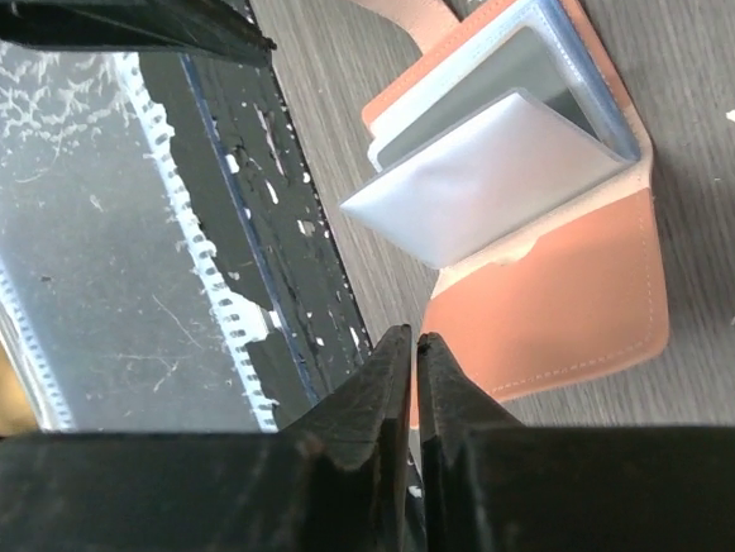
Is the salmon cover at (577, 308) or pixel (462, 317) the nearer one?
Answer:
the salmon cover at (577, 308)
